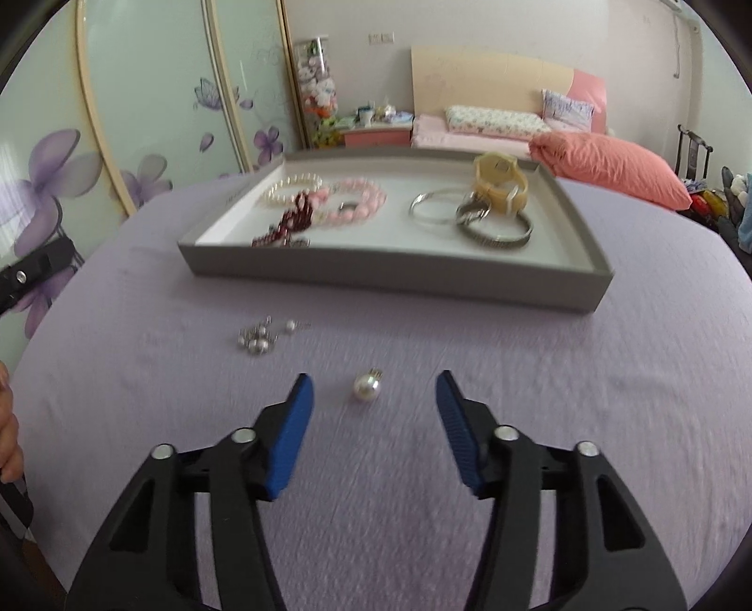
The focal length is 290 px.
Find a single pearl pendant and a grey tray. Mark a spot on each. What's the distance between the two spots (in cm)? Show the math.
Single pearl pendant: at (365, 388), depth ~ 13.4 cm
Grey tray: at (395, 275), depth ~ 17.2 cm
Gap across the image ~ 5.9 cm
Depth gap = 17.2 - 13.4 = 3.8 cm
Distance = sqrt(gap across the image**2 + depth gap**2) = sqrt(5.9**2 + 3.8**2) = 7.0 cm
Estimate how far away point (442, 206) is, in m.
0.255
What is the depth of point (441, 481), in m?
0.106
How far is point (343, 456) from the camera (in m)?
0.119
